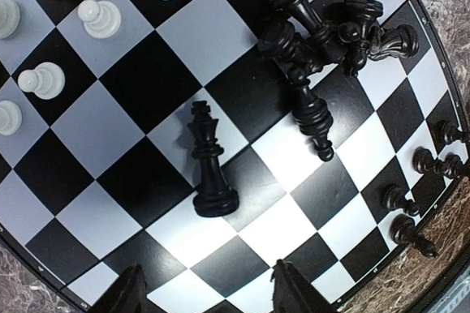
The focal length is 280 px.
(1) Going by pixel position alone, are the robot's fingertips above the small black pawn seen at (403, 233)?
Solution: No
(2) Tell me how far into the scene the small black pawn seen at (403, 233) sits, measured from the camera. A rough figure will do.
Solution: 133 mm
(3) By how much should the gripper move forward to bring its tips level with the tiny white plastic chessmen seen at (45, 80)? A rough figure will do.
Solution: 36 mm
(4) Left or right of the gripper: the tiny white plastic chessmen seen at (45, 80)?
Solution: Left
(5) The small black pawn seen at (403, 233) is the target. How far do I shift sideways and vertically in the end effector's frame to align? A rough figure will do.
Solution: 121 mm right; 24 mm down
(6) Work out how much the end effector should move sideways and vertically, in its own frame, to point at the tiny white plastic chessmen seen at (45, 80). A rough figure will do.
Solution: 67 mm left; 65 mm up
